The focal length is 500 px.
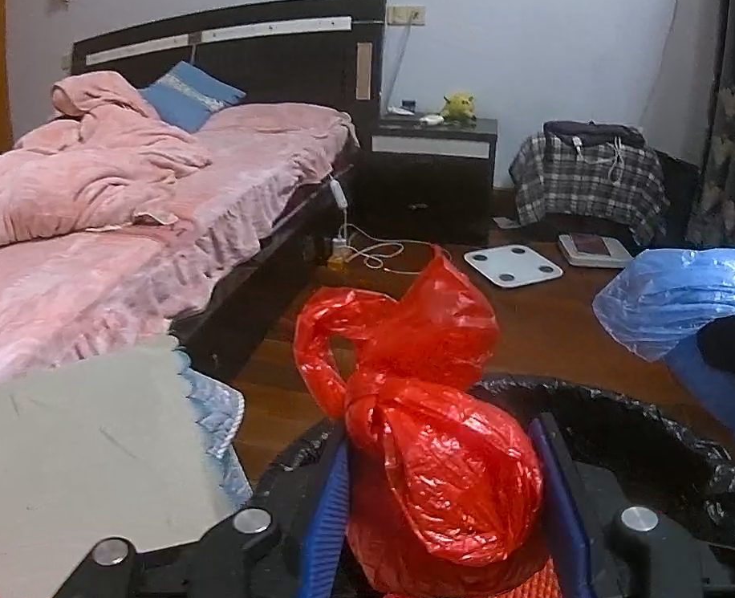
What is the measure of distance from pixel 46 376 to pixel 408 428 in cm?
50.4

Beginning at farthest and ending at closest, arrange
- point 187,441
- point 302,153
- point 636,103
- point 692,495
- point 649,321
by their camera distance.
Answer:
1. point 636,103
2. point 302,153
3. point 187,441
4. point 692,495
5. point 649,321

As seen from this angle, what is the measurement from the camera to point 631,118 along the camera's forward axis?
1.83m

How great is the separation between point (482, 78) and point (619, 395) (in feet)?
6.29

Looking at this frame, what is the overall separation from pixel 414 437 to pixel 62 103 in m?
1.74

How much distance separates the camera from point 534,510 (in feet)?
0.30

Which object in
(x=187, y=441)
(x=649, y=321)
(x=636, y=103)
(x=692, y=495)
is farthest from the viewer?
(x=636, y=103)

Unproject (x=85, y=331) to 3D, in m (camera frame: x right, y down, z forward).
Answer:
(-0.487, 0.053, 0.742)

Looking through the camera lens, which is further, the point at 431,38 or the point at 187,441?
the point at 431,38

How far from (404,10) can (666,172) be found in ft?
4.37

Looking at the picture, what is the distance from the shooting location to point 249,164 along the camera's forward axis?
1433 mm

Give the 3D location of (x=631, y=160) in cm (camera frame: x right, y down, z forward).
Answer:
(103.8, -56.4, 170.3)

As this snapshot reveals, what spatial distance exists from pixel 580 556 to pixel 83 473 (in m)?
0.40

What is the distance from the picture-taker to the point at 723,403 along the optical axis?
13.7 cm

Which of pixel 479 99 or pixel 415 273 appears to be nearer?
pixel 415 273

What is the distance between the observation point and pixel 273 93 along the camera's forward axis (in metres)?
2.14

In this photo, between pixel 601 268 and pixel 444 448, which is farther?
pixel 601 268

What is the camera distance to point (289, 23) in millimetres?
2004

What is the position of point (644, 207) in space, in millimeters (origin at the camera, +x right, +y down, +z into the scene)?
(1125, -383, 1764)

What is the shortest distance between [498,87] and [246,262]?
1.37 metres

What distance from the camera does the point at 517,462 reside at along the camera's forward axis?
93mm

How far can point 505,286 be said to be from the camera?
1.62 meters

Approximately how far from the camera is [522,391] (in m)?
0.40
